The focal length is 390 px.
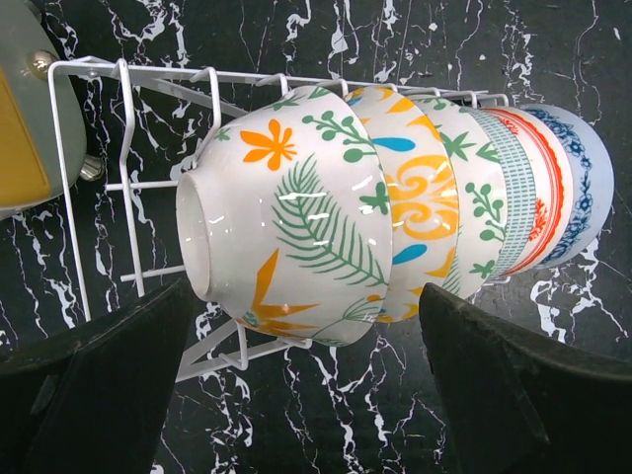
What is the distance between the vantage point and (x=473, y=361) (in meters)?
0.100

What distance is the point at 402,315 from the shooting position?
184mm

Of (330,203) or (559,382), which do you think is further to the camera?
(330,203)

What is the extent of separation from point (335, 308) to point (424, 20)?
290 mm

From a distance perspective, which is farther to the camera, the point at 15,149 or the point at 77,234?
the point at 77,234

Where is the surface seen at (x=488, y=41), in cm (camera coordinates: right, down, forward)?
(14.9, -16.4, 31.9)

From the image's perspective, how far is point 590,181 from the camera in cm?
22.4

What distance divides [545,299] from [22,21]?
0.507 metres

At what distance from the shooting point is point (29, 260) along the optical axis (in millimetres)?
410

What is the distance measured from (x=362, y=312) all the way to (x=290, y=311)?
28 mm

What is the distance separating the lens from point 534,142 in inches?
8.36

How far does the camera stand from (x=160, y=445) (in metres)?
0.419

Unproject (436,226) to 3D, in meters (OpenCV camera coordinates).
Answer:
(0.051, -0.005, 0.154)

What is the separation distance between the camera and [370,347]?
0.370 metres

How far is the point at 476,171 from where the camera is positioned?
171 millimetres

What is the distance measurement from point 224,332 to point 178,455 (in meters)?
0.241

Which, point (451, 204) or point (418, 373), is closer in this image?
point (451, 204)

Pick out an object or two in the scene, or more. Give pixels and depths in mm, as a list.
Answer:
- dish rack [127,186]: 194 mm
- bowls [464,188]: 170 mm
